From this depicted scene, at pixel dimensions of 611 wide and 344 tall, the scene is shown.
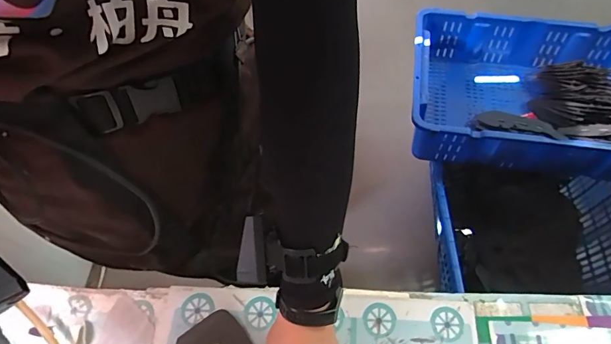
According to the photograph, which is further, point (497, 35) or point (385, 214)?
point (385, 214)

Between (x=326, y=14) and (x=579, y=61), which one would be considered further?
(x=579, y=61)

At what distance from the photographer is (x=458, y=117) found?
1115 millimetres

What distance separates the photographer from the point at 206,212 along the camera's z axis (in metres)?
0.485

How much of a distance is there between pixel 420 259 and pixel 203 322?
0.913 metres

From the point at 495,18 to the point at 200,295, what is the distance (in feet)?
3.484

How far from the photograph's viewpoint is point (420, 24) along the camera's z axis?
1055mm

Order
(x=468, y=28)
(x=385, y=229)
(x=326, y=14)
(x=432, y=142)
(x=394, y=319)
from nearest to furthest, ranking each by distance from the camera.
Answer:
(x=326, y=14) < (x=394, y=319) < (x=432, y=142) < (x=468, y=28) < (x=385, y=229)

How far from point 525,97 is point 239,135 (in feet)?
3.252

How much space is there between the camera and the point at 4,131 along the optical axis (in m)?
0.343

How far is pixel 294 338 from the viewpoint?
0.388 m

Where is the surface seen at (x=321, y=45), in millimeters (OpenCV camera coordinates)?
(14, -107, 330)

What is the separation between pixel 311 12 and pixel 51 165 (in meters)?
0.250

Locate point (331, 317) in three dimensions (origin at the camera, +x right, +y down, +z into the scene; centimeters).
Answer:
(2.6, 14.2, 38.5)

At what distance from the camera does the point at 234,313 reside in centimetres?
50.0

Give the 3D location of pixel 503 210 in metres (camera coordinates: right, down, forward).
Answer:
(0.613, 0.119, 1.161)

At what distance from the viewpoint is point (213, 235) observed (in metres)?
0.528

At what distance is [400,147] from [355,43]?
115.9cm

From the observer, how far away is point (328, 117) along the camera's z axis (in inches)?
13.57

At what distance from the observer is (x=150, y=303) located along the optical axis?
516 mm

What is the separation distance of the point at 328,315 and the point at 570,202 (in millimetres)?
1154

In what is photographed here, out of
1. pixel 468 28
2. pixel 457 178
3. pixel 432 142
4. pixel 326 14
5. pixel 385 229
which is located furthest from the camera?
pixel 385 229
